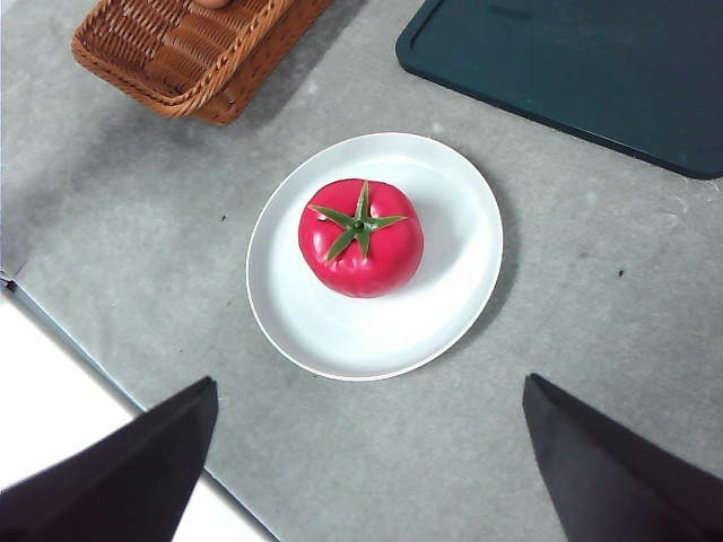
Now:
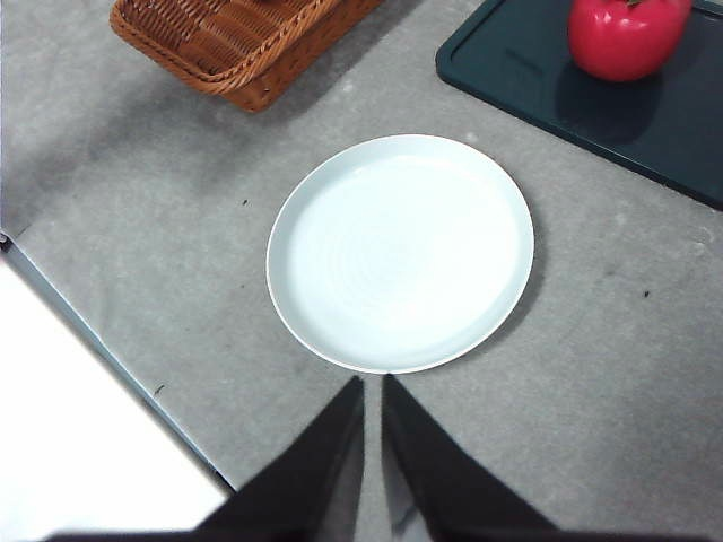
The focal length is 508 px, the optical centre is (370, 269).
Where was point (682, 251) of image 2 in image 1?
[656, 224]
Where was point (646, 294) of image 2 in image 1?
[621, 273]
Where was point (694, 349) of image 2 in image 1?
[671, 325]
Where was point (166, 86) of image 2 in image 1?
[138, 108]
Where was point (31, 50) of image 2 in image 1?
[7, 85]
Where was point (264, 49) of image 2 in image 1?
[221, 64]
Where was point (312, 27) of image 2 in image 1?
[267, 34]
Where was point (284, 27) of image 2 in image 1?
[238, 39]
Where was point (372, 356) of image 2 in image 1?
[355, 363]
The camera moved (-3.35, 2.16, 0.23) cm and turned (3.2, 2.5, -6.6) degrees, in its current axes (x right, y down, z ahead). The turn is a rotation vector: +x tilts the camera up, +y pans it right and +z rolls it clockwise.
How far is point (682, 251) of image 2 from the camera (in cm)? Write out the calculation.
Same point in image 1: (656, 224)
Lens distortion: small
Corrected for the turn = (656, 224) rotated by (-3.2, -2.5, 6.6) degrees = (629, 284)
Shift in x = 629 − 682 = -53 px
Pixels from centre = 629 − 370 = 259 px
Depth = (focal length × move right − pixels from centre × move ahead) / shift = (508 × (-3.35) − 259 × 0.23) / (-53) = (-1701.8 − 59.57) / (-53) = -1761.37 / (-53) = 33.2 cm
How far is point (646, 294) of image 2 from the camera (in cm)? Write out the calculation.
Same point in image 1: (621, 273)
Lens distortion: small
Corrected for the turn = (621, 273) rotated by (-3.2, -2.5, 6.6) degrees = (591, 328)
Shift in x = 591 − 646 = -55 px
Pixels from centre = 591 − 370 = 221 px
Depth = (focal length × move right − pixels from centre × move ahead) / shift = (508 × (-3.35) − 221 × 0.23) / (-55) = (-1701.8 − 50.83) / (-55) = -1752.63 / (-55) = 31.9 cm
